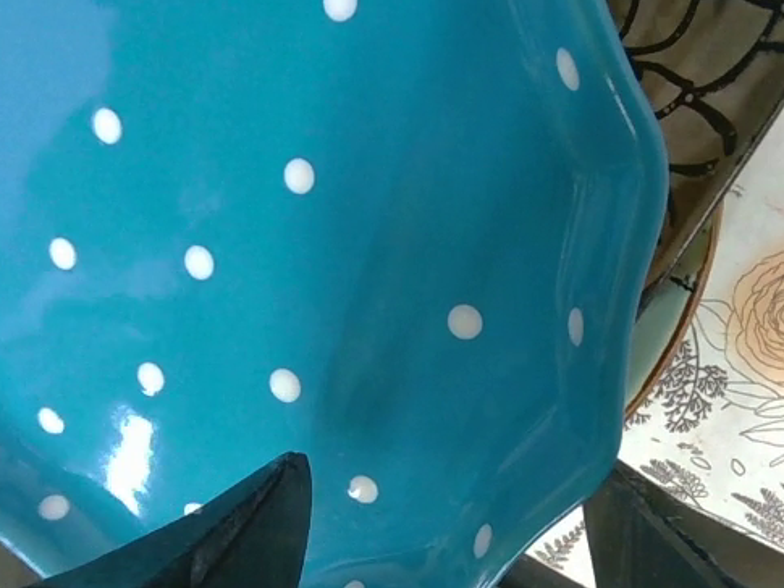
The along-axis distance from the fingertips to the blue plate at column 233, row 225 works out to 4.1 centimetres.
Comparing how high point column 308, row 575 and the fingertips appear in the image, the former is lower.
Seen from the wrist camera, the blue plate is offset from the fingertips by 4.5 centimetres to the left.
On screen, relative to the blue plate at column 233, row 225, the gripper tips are lower.
